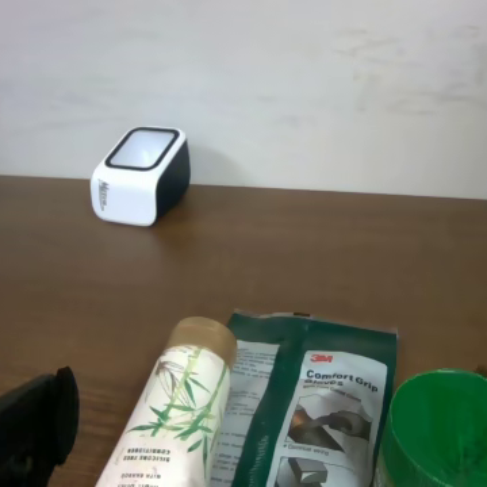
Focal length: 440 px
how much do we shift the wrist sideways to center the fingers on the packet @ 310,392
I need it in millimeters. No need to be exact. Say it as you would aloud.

Sixteen millimetres right.

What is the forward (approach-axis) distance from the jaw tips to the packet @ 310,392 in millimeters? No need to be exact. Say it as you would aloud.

One hundred fifty millimetres.

